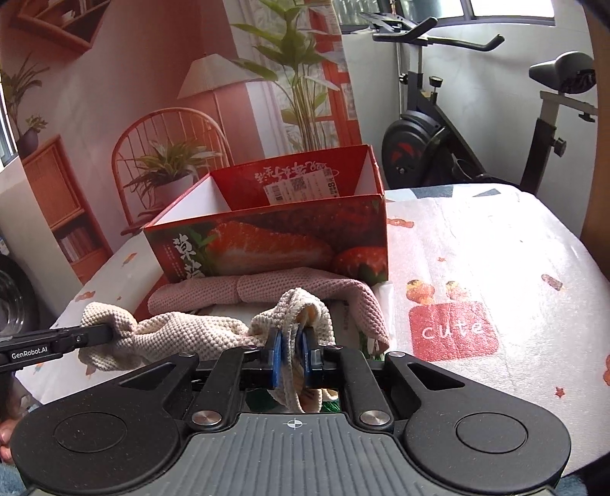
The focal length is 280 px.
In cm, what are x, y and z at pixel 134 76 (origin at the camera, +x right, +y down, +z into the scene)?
(-53.6, -56.8, 68.0)

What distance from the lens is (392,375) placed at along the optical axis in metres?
0.081

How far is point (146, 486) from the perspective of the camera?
0.030m

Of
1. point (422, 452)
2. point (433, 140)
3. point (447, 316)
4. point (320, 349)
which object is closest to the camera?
point (422, 452)

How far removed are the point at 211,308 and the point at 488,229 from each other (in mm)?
439

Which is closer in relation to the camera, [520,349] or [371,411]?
[371,411]

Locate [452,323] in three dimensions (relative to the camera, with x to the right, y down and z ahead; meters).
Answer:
(0.162, 0.079, 0.276)

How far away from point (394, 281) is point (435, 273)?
59mm

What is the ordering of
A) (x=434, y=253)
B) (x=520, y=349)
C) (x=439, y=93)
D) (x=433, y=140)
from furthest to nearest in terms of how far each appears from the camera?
(x=439, y=93) → (x=433, y=140) → (x=434, y=253) → (x=520, y=349)

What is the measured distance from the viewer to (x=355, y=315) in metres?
0.265

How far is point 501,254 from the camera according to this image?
0.348 meters

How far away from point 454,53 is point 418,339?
4.317ft

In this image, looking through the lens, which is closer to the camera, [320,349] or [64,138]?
[320,349]

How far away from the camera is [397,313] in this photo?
30.7 cm

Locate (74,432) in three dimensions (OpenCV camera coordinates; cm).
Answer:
(-4.9, 3.9, 3.6)

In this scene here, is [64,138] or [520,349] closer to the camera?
[520,349]

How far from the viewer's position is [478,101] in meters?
0.969

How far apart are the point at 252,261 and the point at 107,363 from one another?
0.204 meters

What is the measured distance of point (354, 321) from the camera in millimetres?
290

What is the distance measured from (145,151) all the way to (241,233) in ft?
2.418

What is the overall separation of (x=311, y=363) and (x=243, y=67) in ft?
3.212

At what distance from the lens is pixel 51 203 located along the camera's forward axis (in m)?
0.717

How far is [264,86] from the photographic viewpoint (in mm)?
859
